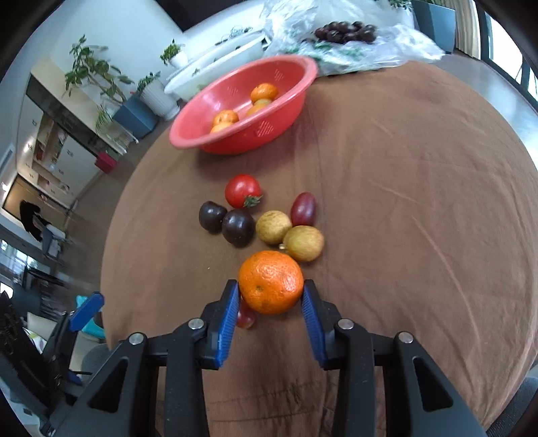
The physical width of the orange comes out to 3.6 centimetres.
The breadth of the red tomato is about 3.1 centimetres.
Of the red basket and the reddish oval fruit at (303, 209), the one farther from the camera is the red basket.
Of the two, the brown table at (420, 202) and the red tomato, the farther is the red tomato.
The small red fruit at (245, 318) lies at roughly 13.2 centimetres from the camera.
